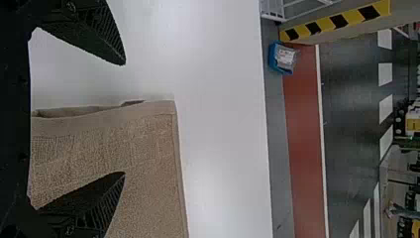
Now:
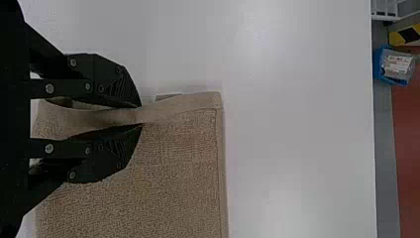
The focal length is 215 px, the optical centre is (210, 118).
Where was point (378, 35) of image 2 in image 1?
[272, 33]
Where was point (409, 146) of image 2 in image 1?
[295, 121]
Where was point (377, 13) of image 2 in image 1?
[271, 14]
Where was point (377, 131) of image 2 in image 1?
[274, 111]
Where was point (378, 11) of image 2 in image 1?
[271, 12]
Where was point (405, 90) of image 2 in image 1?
[291, 78]
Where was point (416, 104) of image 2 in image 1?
[298, 89]
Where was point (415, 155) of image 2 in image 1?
[299, 128]
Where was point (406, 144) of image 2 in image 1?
[293, 120]
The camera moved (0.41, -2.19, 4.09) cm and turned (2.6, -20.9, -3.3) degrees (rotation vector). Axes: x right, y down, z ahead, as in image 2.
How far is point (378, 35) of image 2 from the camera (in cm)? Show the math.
In image 1: (272, 33)
Lens distortion: small
With the camera's turn undone = (272, 33) rotated by (-2.6, 20.9, 3.3) degrees = (376, 35)
Disparity in x = 376 − 378 = -2 px, too small to triangulate
Depth ≈ 153.8 cm
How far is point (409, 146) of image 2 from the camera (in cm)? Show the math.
In image 1: (295, 121)
Lens distortion: small
With the camera's turn undone = (295, 121) rotated by (-2.6, 20.9, 3.3) degrees = (406, 142)
Disparity in y = 142 − 146 = -4 px, too small to triangulate
Depth ≈ 169.1 cm
